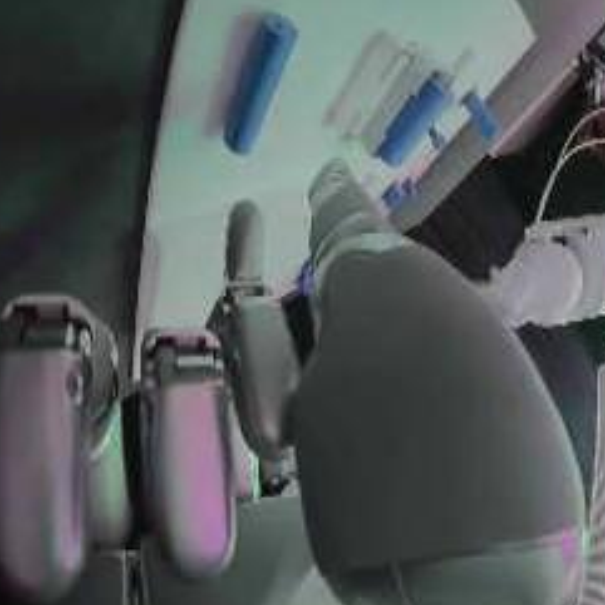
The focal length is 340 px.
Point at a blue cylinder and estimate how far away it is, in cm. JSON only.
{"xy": [272, 43], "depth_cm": 10.4}
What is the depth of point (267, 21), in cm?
10.1
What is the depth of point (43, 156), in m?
0.093
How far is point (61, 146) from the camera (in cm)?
9.6
